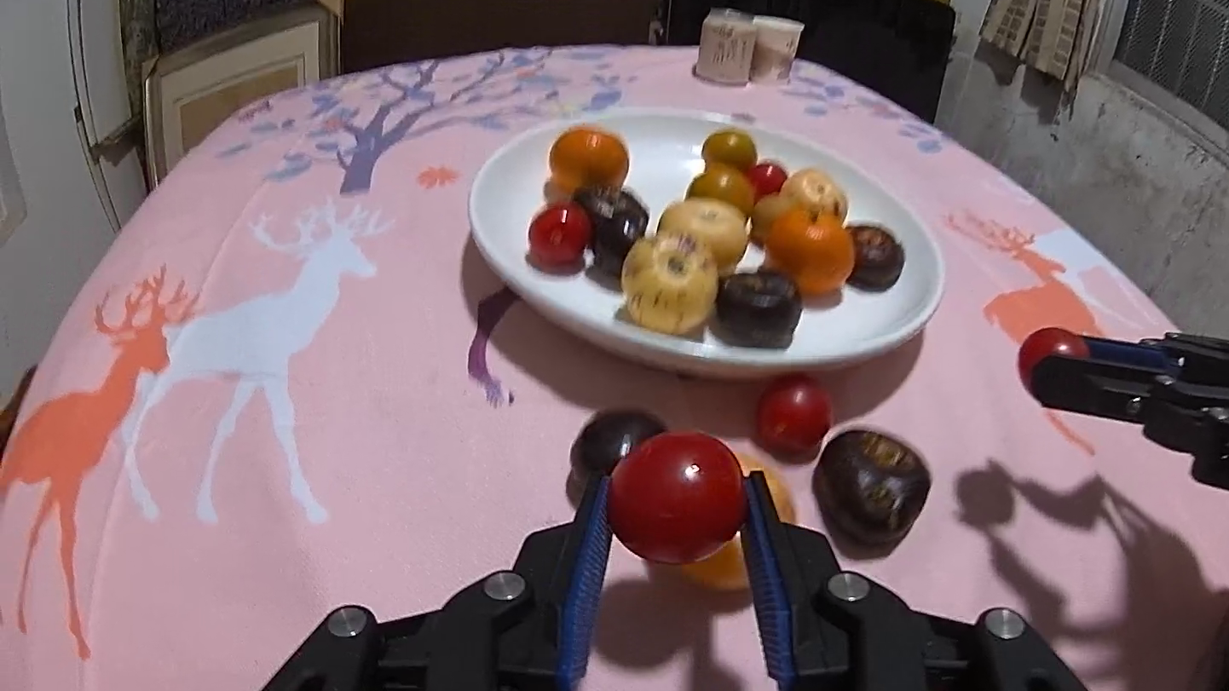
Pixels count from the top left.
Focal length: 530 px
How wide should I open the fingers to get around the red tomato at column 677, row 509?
3.0 cm
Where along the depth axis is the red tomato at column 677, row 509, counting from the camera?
10.7 cm
